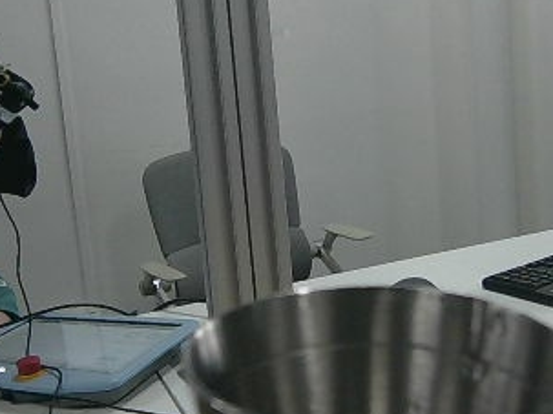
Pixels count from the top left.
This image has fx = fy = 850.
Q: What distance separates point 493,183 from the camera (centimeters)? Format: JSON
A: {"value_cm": 276}
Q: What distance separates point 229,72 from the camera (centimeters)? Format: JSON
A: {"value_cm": 60}
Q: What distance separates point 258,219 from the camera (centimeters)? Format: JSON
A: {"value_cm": 62}
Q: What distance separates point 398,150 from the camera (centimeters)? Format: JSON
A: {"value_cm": 291}
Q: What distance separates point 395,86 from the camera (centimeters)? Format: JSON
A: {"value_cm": 287}
